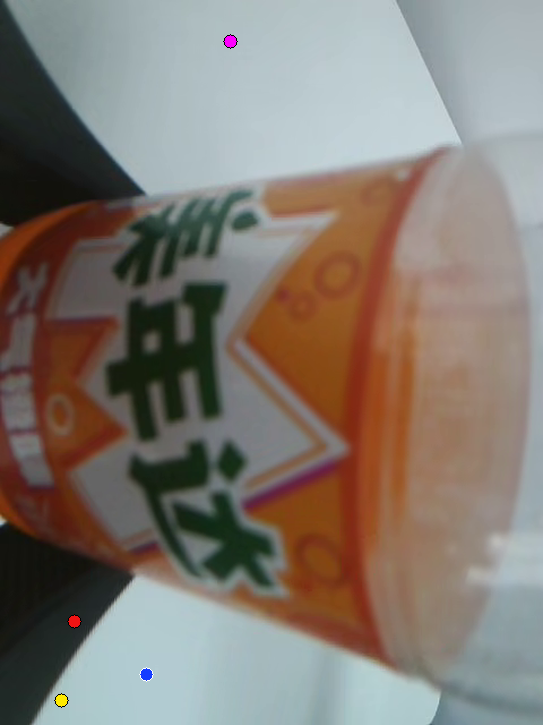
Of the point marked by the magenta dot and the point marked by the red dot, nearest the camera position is the point marked by the red dot.
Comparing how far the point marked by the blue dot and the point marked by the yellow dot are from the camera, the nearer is the point marked by the yellow dot.
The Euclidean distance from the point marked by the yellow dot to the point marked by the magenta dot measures 26.3 cm.
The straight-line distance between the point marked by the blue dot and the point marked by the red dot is 15.6 cm.
